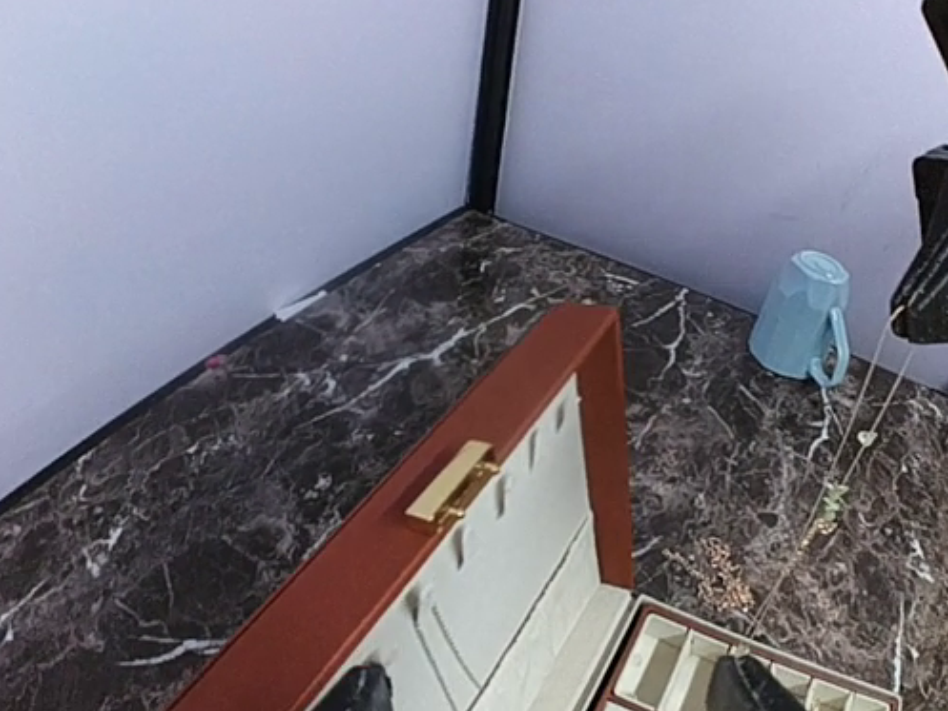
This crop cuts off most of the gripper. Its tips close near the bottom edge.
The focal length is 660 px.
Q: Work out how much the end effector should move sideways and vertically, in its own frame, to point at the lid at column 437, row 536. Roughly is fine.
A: Left: 29 millimeters, then down: 24 millimeters
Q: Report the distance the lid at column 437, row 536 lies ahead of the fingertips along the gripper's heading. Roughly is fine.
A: 67 millimeters
